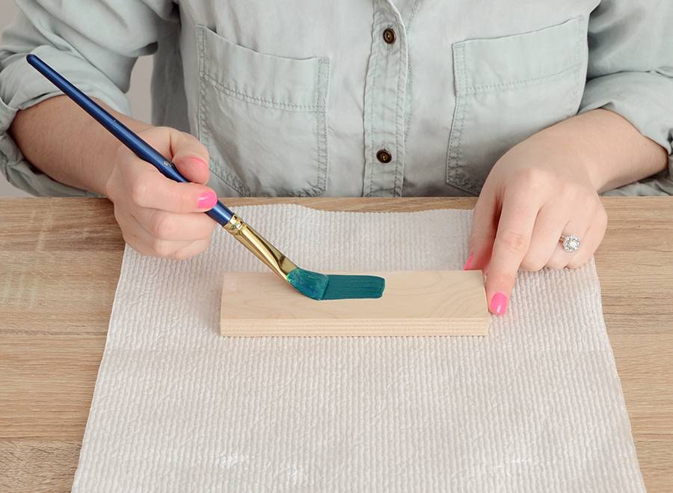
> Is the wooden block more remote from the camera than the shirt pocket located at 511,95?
no
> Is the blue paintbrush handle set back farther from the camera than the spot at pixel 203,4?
no
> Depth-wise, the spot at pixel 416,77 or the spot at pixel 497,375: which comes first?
spot at pixel 497,375
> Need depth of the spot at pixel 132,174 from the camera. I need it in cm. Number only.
79.7
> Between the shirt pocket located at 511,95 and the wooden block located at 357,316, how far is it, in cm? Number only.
26.2
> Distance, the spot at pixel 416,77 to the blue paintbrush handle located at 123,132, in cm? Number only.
26.4
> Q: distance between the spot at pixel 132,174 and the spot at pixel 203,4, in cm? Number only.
21.9
